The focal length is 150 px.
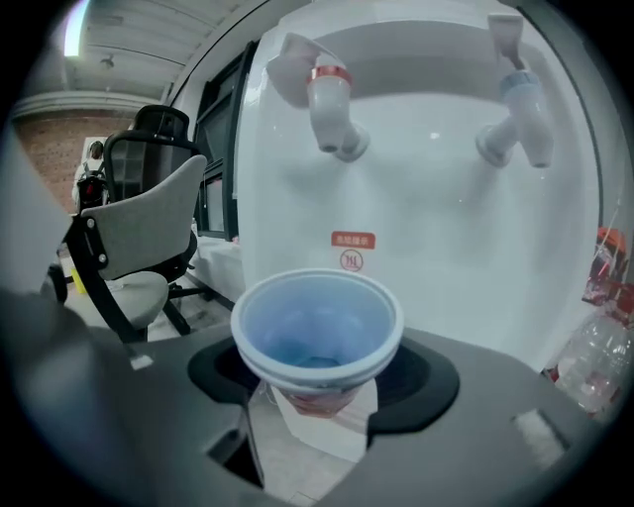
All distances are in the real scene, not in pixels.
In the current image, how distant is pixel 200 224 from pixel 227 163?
3.343ft

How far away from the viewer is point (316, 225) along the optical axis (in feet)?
0.42

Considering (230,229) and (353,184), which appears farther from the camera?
(230,229)

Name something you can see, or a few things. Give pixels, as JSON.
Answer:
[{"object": "paper cup", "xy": [317, 332]}, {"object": "red tap", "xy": [333, 108]}, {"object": "blue tap", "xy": [520, 118]}, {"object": "white water dispenser", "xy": [427, 208]}]

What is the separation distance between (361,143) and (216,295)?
1.24m

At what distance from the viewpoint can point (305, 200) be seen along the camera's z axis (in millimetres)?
128

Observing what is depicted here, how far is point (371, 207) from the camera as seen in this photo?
4.30 inches

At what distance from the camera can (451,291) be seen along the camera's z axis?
8.8cm

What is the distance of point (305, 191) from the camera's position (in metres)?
0.13

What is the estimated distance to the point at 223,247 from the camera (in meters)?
0.95

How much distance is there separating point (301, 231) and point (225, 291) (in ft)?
3.22

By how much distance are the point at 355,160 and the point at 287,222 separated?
0.08 m

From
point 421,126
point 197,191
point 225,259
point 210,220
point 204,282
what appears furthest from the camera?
point 210,220

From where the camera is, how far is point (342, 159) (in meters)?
0.11

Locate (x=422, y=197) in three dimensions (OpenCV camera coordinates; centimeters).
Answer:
(7.5, -3.8, 9.3)

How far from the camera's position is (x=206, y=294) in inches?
39.95

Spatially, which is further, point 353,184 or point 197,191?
point 197,191

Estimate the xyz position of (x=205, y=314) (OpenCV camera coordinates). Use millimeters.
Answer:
(-769, 438, 829)
